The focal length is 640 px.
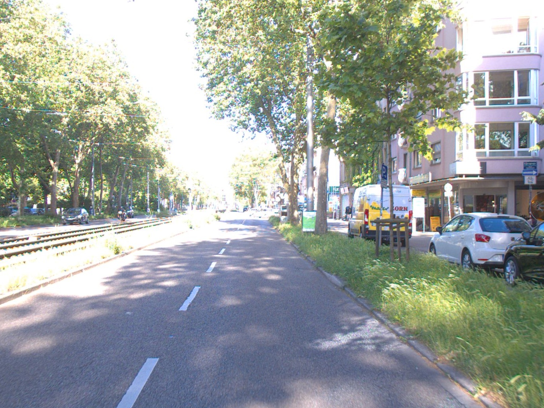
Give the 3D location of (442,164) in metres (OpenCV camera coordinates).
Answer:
(11.24, -2.45, 42.28)

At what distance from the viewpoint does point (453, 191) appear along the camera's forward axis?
36.5 m

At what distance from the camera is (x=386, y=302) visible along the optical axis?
9240 millimetres

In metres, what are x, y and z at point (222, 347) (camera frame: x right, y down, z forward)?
(-0.53, 1.47, 6.88)

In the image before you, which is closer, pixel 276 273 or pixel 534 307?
pixel 534 307

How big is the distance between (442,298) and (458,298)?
0.47 metres

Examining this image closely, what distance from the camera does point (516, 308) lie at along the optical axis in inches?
321

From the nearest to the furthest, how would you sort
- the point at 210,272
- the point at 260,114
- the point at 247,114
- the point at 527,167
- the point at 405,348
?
the point at 405,348 → the point at 210,272 → the point at 527,167 → the point at 247,114 → the point at 260,114

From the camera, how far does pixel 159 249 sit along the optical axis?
73.4 ft

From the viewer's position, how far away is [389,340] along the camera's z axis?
7.43 m

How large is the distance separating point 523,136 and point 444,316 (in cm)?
3759

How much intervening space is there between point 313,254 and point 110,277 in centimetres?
716

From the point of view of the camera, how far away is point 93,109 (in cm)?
6367

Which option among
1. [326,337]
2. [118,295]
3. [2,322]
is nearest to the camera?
[326,337]

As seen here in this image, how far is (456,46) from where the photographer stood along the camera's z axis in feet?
46.5

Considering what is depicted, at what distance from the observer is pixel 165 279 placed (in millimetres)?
13170

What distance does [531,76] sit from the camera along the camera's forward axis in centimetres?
3630

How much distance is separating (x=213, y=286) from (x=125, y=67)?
5652cm

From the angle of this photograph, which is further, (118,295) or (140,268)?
(140,268)

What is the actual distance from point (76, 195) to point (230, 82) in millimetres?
35678

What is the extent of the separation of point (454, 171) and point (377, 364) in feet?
106

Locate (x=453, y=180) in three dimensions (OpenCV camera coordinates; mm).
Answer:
(10907, -1364, 38537)
